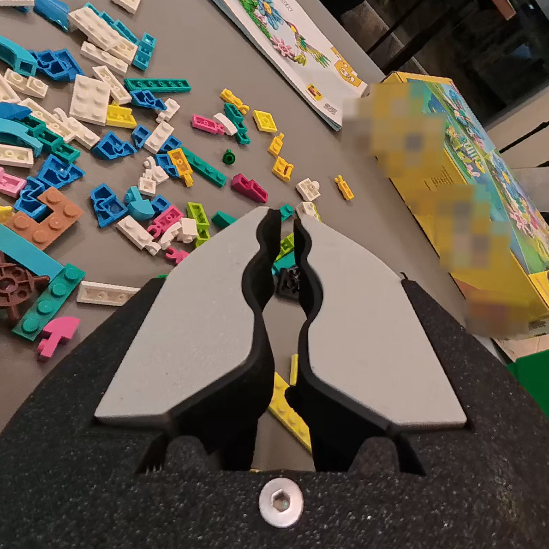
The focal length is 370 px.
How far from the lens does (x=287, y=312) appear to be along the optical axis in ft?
0.723

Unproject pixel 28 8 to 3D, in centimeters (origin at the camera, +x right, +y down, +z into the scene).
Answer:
(-12.7, -13.8, 18.6)

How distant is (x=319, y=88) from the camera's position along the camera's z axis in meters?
0.345

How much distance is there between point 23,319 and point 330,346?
0.118 m

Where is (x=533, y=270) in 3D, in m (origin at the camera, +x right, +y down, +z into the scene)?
(0.239, -0.005, 0.334)

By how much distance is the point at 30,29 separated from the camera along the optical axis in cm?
18.5

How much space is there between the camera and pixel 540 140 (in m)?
3.411

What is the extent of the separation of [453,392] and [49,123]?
0.633 ft

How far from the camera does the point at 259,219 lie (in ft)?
0.383

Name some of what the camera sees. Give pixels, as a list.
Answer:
- yellow plate [290, 412]

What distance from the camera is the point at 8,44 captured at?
0.165 meters

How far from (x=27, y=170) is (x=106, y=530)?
160 mm

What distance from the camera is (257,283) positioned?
0.098 m

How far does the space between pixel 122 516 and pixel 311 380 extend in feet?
0.116

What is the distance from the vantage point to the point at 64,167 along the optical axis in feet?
0.551
